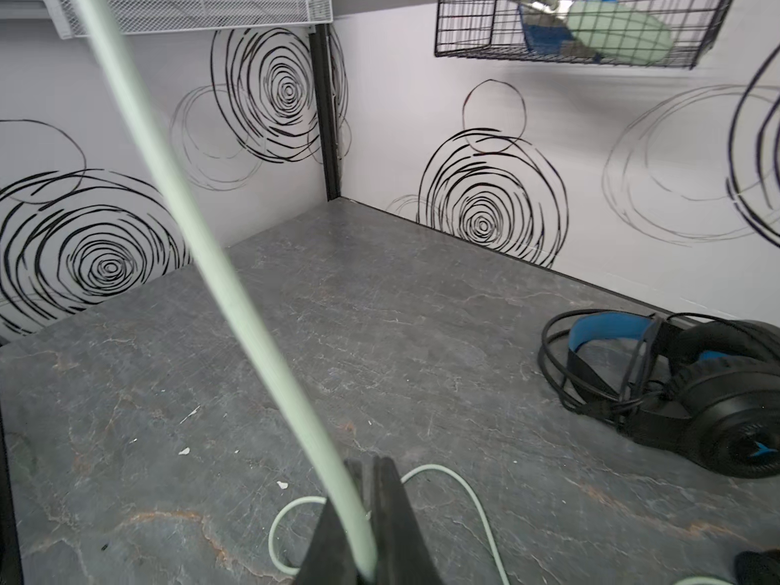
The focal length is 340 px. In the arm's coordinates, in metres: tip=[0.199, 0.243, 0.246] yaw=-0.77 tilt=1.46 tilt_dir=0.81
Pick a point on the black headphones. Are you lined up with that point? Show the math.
Black headphones: pixel (734, 412)
Where the gripper would land if it went straight down: below the picture
Offset right in the picture ~ 0.297 m
Offset up in the picture ~ 0.121 m
Picture right, in the arm's axes = (cos(yaw), sin(yaw)) = (cos(-0.77), sin(-0.77)) = (0.718, -0.696)
Picture up, in the arm's axes = (-sin(yaw), cos(yaw)) = (0.696, 0.718)
Move = offset right * picture right + offset up * picture up = 0.297 * (0.718, -0.696) + 0.121 * (0.696, 0.718) = (0.297, -0.120) m
Target = tip + move = (0.199, 0.243) + (0.297, -0.120) = (0.496, 0.123) m
Length of the move = sqrt(0.297**2 + (-0.120)**2) = 0.320 m
Lined up (within 0.02 m)? 0.320 >= 0.02, so no
